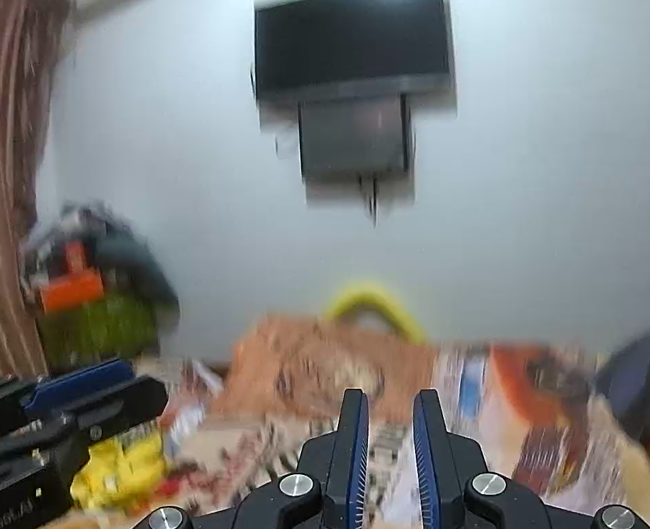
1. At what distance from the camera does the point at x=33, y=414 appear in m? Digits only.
0.12
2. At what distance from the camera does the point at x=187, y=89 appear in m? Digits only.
1.70
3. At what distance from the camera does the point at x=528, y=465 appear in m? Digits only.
0.49
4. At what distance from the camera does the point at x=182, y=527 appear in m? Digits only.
0.06
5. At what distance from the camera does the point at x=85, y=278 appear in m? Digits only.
1.51
